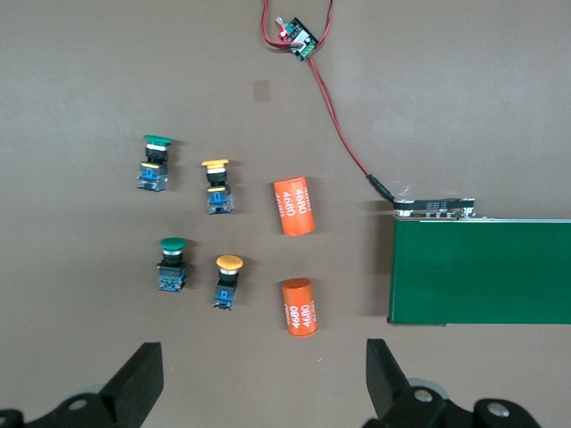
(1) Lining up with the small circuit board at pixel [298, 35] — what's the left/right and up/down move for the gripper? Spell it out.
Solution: Two centimetres right, twenty-nine centimetres up
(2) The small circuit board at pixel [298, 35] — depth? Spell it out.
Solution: Forty-eight centimetres
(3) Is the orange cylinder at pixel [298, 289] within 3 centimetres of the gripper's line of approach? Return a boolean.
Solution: False
